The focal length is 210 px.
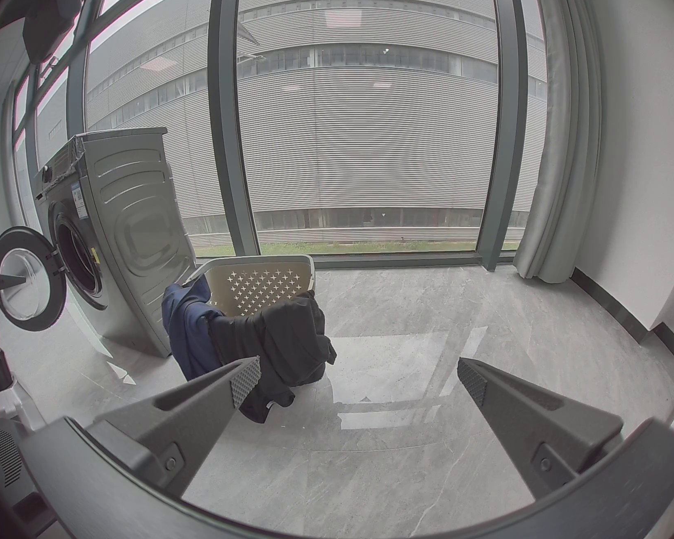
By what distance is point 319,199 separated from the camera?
1157mm

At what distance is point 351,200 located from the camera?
1151mm

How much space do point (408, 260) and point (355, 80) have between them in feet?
3.41

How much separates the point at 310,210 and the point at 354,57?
84.9 cm

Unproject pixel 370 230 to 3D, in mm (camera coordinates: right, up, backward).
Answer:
(196, 230, -1246)

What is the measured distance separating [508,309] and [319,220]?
1128 mm

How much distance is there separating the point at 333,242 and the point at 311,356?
0.90 m

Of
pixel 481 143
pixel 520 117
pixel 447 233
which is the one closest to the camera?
pixel 520 117

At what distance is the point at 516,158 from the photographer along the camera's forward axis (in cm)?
79.5

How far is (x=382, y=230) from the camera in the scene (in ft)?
4.07

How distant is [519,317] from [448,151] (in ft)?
3.08

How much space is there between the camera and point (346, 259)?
1.27 m

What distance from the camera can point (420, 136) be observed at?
94.3 centimetres

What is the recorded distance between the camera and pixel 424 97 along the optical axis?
829 mm

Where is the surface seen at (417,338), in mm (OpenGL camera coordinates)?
(317, -277, -794)

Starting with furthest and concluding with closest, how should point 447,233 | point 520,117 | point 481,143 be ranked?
1. point 447,233
2. point 481,143
3. point 520,117

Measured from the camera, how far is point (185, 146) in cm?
98.0

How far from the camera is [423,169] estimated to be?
40.77 inches

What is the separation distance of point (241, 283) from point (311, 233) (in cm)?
63.5

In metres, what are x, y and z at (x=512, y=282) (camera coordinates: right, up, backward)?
(1.038, -0.093, -1.029)

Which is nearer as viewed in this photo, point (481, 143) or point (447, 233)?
point (481, 143)

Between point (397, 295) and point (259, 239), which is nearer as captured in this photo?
point (397, 295)

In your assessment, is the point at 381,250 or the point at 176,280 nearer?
the point at 176,280
